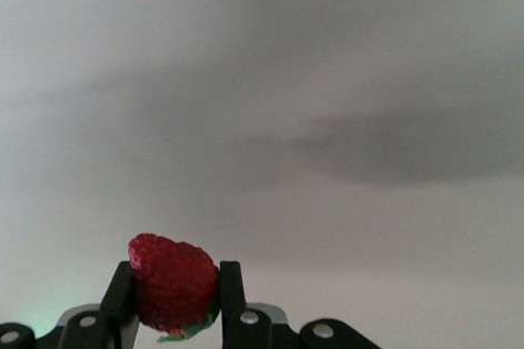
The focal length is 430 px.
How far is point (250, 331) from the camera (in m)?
0.110
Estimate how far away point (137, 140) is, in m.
0.237
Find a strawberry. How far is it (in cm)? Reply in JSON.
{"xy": [176, 275], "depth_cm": 14.1}
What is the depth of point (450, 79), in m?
0.156
